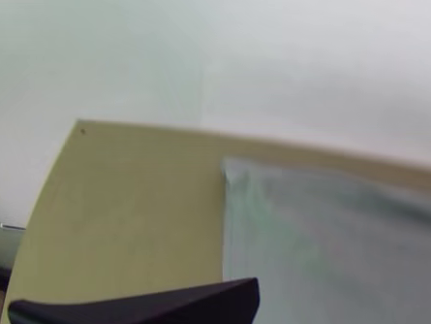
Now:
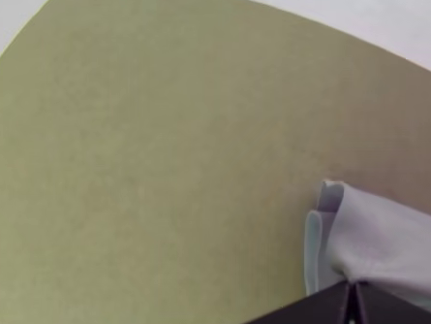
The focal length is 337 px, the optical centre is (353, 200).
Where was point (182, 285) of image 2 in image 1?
[185, 283]
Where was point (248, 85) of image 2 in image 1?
[201, 182]
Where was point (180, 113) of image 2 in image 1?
[169, 203]
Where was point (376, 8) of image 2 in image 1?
[266, 116]
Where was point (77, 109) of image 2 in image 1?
[111, 208]
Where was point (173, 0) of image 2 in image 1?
[147, 138]
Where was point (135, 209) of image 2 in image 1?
[156, 252]
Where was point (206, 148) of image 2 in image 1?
[186, 218]
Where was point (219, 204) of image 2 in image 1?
[198, 243]
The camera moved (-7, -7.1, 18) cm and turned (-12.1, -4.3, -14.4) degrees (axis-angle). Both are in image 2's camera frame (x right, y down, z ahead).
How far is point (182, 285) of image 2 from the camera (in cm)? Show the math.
In image 1: (185, 283)
Lens distortion: too large to triangulate
Depth by eye ≈ 16.2 cm
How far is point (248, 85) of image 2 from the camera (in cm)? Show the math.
In image 1: (201, 182)
Lens distortion: too large to triangulate
Depth by eye ≈ 22.2 cm
